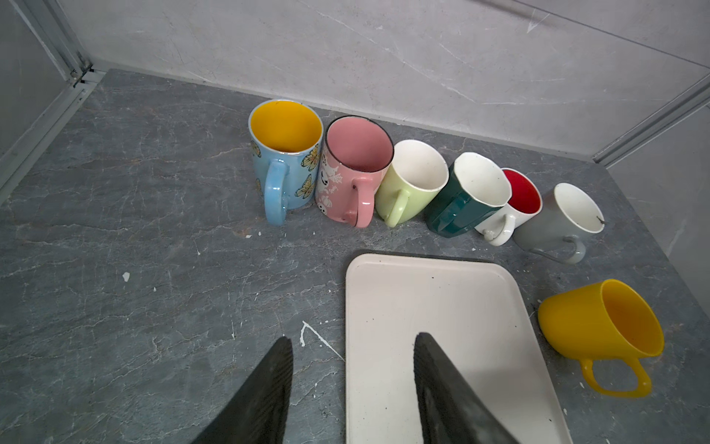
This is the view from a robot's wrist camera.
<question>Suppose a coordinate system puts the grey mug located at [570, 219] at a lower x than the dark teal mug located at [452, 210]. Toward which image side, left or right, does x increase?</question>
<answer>left</answer>
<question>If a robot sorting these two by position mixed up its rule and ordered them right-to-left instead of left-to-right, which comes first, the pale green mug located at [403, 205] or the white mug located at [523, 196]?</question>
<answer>the white mug</answer>
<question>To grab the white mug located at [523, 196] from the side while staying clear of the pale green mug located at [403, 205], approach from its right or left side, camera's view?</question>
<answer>right</answer>
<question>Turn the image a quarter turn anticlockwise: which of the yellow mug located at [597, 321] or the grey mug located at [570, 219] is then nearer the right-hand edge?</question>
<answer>the yellow mug</answer>
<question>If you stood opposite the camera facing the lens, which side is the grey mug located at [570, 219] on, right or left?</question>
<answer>left</answer>
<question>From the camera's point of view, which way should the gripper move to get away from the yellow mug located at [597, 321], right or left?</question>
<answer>left</answer>
